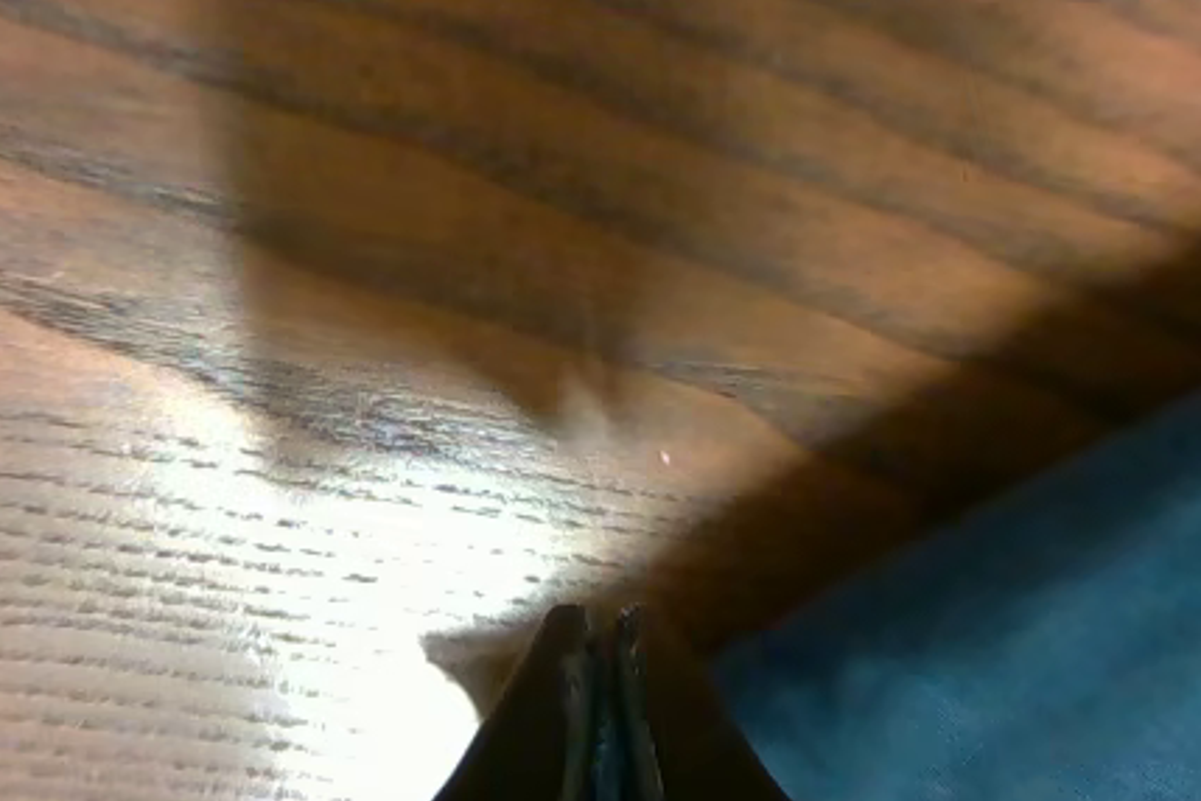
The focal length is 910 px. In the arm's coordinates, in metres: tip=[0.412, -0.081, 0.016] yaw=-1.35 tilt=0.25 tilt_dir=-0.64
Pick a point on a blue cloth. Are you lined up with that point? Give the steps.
Blue cloth: pixel (1182, 648)
Where the gripper would land: (561, 524)
Error right in the picture ≈ 0.082 m
Error up in the picture ≈ -0.016 m
Picture right, in the arm's axes = (cos(yaw), sin(yaw)) = (cos(-1.35), sin(-1.35)) = (0.219, -0.976)
Picture up, in the arm's axes = (-sin(yaw), cos(yaw)) = (0.976, 0.219)
Move = error right × picture right + error up × picture up = 0.082 × (0.219, -0.976) + (-0.016) × (0.976, 0.219) = (0.002, -0.084) m
Goal = tip + move = (0.412, -0.081) + (0.002, -0.084) = (0.414, -0.165) m
Distance to move = √(0.002² + (-0.084)²) = 0.084 m
Lined up (within 0.02 m)? 0.084 ≥ 0.02, so no
